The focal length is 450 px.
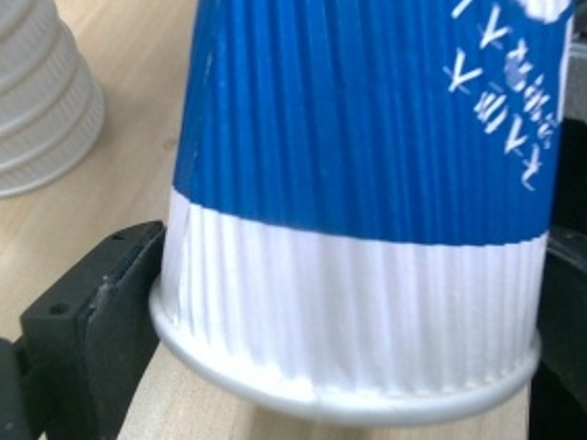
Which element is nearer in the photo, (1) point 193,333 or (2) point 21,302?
(1) point 193,333

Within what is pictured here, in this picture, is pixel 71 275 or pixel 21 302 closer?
pixel 71 275

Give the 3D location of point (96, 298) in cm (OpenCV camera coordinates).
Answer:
(-3.0, 1.2, 6.9)

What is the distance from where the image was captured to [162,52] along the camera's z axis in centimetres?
21.9

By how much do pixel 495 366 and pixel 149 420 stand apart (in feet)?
0.371

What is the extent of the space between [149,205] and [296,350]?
0.132 meters

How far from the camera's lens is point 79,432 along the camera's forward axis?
0.069m

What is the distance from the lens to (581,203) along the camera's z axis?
0.844 feet

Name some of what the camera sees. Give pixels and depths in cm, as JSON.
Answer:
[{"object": "cup", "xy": [354, 226], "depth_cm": 5.6}]

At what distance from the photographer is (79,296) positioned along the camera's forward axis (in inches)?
2.68

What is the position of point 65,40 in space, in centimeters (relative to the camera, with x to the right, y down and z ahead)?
(-8.5, -6.7, 16.6)

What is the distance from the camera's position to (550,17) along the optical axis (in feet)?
0.201

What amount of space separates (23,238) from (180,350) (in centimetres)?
13.5

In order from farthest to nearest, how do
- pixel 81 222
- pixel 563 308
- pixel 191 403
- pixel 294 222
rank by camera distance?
pixel 81 222
pixel 191 403
pixel 563 308
pixel 294 222

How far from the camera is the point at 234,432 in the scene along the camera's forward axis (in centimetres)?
13.7

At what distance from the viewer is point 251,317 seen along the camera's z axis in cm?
6.1

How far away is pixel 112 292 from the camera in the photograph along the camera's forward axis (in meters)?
0.072

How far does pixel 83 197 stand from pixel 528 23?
0.167 meters
